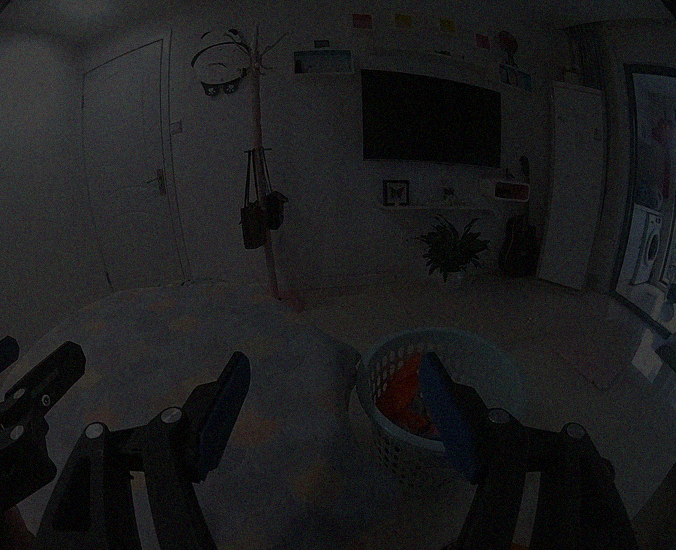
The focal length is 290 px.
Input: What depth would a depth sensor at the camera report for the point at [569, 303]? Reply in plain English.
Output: Depth: 1.68 m.
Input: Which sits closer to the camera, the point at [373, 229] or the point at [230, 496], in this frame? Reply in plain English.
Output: The closer one is the point at [230, 496].
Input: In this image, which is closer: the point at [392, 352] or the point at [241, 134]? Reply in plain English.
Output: It looks like the point at [392, 352] is nearer.
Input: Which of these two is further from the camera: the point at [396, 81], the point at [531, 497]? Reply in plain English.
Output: Looks like the point at [396, 81].
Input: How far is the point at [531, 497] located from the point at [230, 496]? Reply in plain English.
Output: It comes to 0.56 m.
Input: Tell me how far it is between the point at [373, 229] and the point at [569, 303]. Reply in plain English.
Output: About 1.63 m, straight-line.
